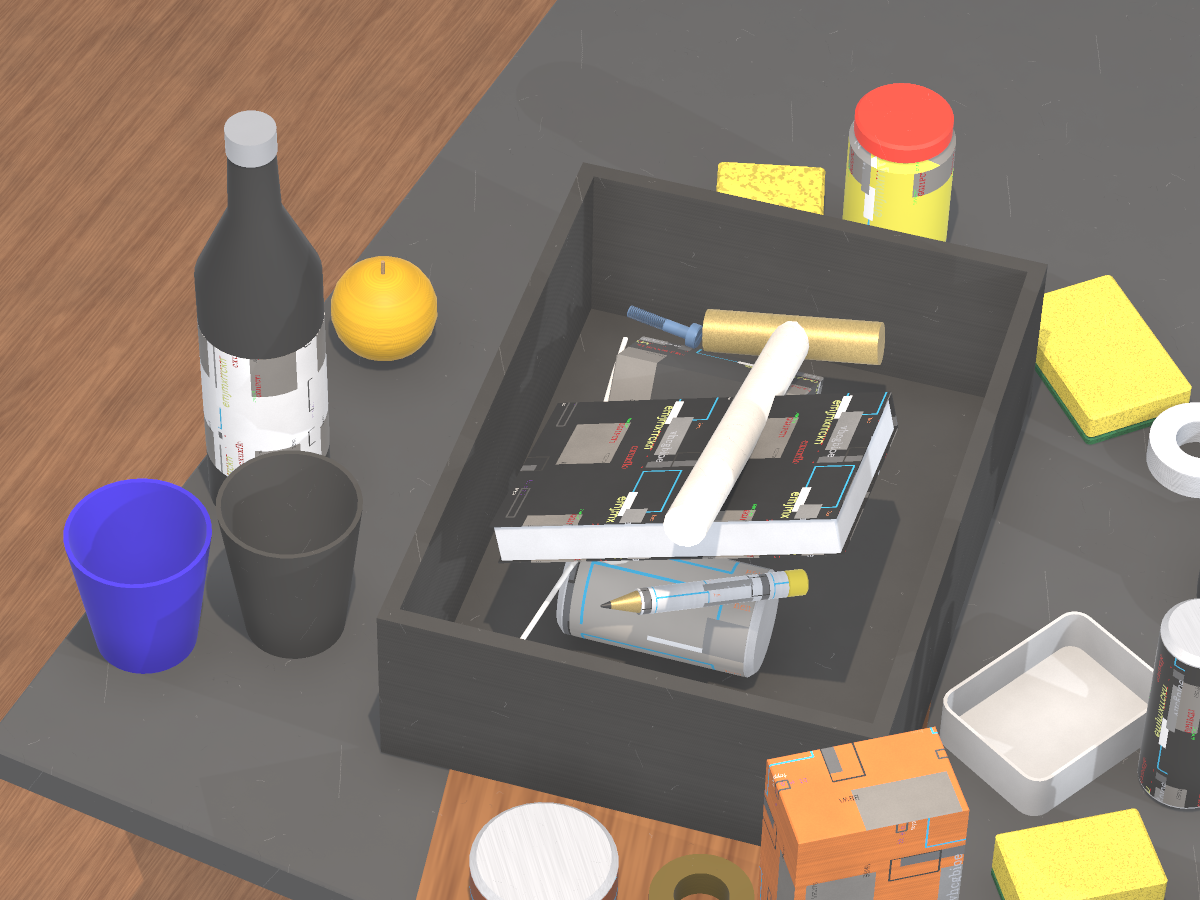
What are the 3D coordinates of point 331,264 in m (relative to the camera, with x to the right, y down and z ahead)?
(-0.240, -0.166, 3.977)

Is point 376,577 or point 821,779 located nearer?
point 821,779

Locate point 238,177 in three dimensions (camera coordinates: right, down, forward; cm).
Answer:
(-20.8, -15.7, 255.9)

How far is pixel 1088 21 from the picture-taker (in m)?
3.080

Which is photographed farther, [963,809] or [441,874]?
[441,874]

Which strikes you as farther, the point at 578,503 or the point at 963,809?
the point at 578,503

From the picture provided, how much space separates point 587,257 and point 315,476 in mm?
275

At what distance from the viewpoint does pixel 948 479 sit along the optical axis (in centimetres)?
277.3

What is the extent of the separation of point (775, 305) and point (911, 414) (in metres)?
0.111

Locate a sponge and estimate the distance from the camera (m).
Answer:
(1104, 361), 2.817 m

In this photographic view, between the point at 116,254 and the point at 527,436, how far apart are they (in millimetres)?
1283

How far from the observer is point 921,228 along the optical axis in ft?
9.361

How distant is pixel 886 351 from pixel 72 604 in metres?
1.090

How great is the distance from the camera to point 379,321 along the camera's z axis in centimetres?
279.9

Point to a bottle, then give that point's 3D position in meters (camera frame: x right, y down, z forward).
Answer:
(259, 315), at (-0.200, -0.079, 2.606)

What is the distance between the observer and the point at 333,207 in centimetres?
402.8

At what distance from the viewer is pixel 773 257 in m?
2.790

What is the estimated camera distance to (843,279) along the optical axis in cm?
278.6

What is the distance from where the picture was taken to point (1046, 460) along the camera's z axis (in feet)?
9.160
